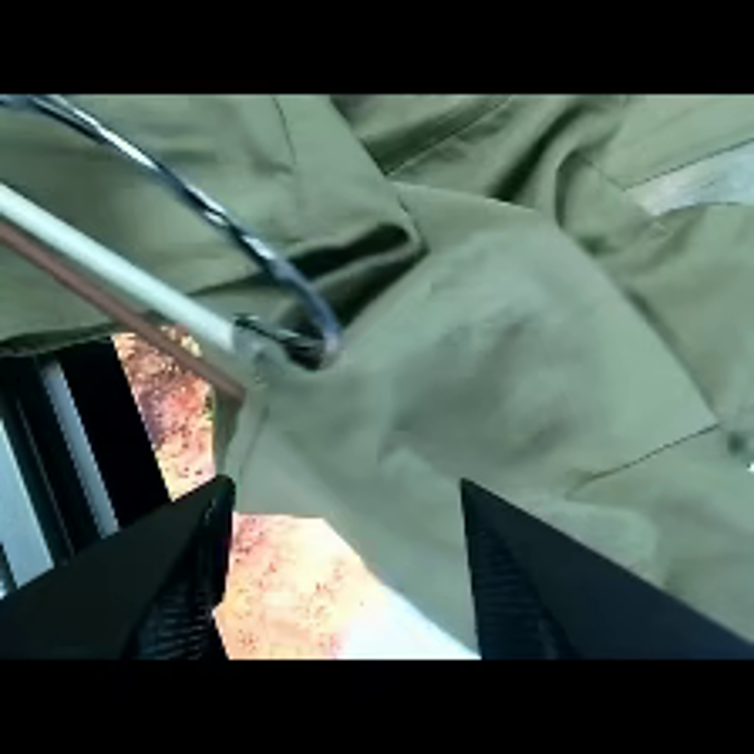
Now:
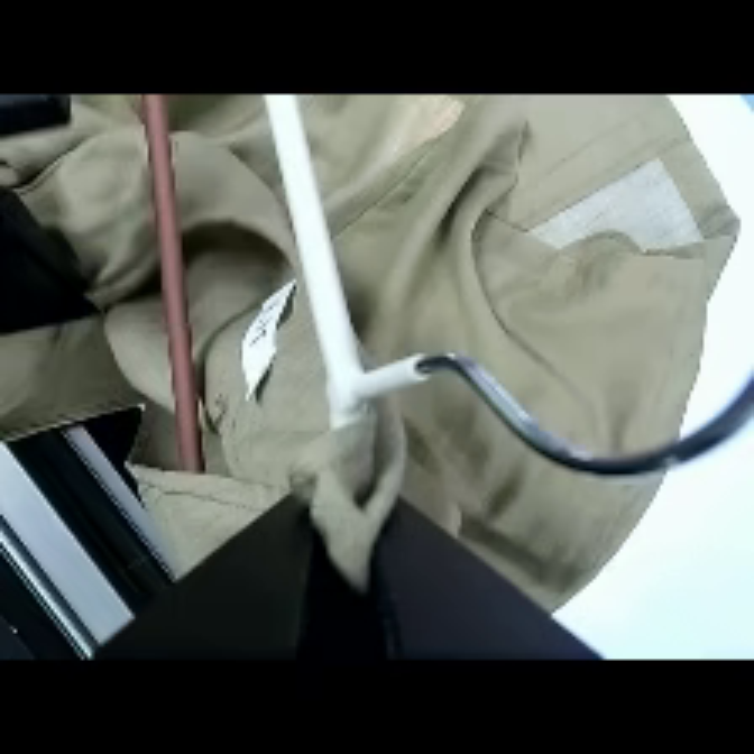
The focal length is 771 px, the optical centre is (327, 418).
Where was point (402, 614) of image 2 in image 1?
on the gripper
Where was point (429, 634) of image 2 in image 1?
on the gripper
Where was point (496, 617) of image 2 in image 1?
on the gripper
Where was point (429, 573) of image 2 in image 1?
on the gripper
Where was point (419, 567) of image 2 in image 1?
on the gripper
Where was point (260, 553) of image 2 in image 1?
on the gripper
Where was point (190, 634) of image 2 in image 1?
on the gripper
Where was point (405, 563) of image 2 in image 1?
on the gripper
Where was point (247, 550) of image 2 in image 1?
on the gripper
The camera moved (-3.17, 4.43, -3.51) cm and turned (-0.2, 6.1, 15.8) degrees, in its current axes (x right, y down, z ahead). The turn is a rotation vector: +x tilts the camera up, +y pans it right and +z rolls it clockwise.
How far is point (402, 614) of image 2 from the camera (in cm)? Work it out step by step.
Match in image 1: it moves with the camera, so can't triangulate
Estimated depth ≈ 10.5 cm
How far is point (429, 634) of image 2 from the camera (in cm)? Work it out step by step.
Match in image 1: it moves with the camera, so can't triangulate
Estimated depth ≈ 10.2 cm
